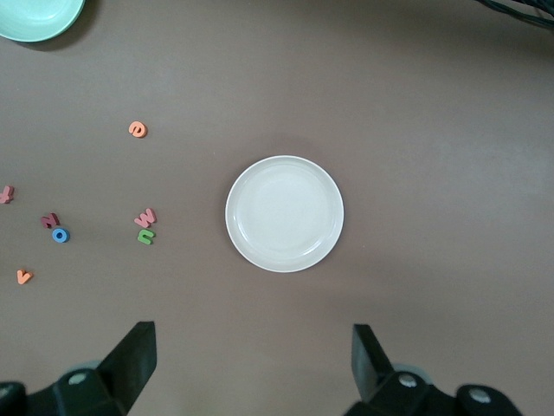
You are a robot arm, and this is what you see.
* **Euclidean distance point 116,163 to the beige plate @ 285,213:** 304 mm
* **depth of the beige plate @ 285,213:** 582 mm
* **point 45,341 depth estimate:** 620 mm
